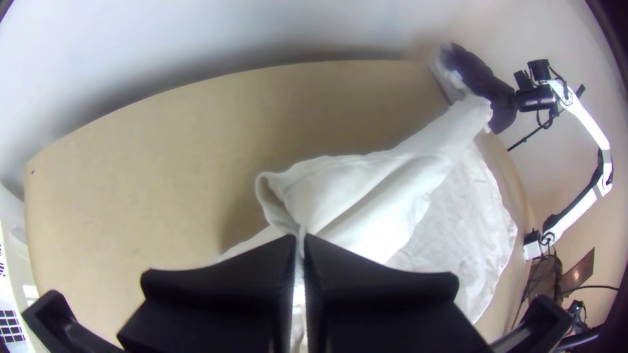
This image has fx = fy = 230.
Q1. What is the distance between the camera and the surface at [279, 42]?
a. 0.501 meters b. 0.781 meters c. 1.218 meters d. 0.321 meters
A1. a

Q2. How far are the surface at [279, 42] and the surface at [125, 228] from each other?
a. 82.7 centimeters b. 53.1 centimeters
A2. b

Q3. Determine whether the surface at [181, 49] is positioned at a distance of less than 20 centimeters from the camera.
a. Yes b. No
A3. b

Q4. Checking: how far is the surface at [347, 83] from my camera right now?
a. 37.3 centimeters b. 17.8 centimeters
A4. a

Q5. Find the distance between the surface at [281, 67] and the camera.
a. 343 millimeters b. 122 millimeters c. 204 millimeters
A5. a

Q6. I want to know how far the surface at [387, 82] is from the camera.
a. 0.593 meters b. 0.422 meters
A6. b

